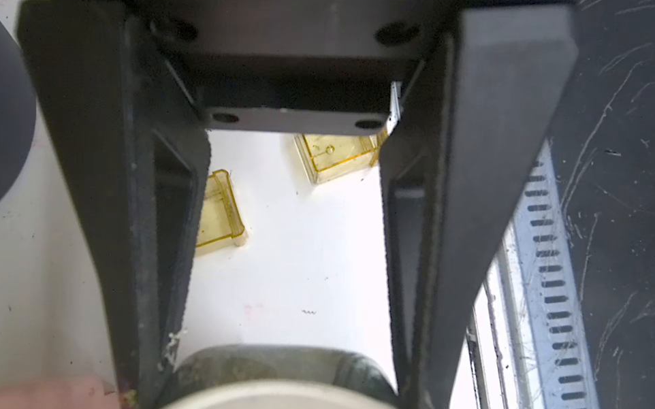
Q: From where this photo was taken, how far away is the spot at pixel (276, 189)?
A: Around 35.5 cm.
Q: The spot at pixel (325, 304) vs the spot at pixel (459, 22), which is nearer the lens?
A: It looks like the spot at pixel (459, 22) is nearer.
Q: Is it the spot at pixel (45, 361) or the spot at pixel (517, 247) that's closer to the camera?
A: The spot at pixel (45, 361) is closer.
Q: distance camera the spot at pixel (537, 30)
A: I'd estimate 7.9 cm.
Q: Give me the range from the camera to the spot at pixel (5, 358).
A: Maybe 29.6 cm.
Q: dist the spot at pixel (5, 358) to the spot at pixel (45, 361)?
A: I get 3.0 cm.
